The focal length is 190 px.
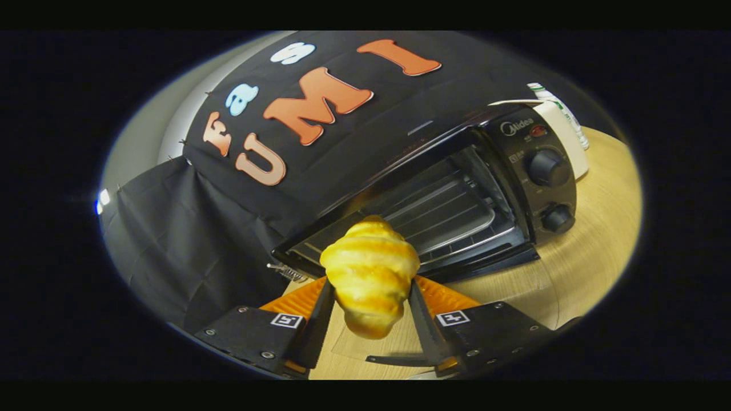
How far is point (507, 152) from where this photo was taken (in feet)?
0.309

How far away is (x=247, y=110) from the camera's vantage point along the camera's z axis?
1.952 feet

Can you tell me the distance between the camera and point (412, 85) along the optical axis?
49.8cm

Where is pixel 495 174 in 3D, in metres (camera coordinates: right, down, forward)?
(0.091, -0.032, 0.111)

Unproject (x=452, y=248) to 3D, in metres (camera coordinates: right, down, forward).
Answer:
(0.094, 0.047, 0.198)

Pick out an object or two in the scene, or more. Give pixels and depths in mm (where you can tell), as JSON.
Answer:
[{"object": "golden croissant", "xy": [369, 274], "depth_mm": 111}, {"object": "black toaster oven", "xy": [457, 200]}, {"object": "plastic bottle", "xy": [562, 111]}, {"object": "light wooden table", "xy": [594, 250]}]

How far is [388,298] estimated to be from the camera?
10.7 centimetres

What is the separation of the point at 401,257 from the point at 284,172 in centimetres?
84.1

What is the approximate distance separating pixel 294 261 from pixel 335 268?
156mm

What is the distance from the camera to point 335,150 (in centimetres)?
70.9

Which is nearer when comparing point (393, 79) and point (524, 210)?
point (524, 210)

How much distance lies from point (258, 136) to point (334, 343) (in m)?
0.924

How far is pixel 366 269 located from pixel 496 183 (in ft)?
0.399

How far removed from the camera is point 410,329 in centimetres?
20.1

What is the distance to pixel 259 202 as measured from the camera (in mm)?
931

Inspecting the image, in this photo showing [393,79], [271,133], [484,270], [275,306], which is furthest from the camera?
[271,133]

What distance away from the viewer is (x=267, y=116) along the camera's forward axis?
0.619 metres

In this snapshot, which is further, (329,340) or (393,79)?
(393,79)
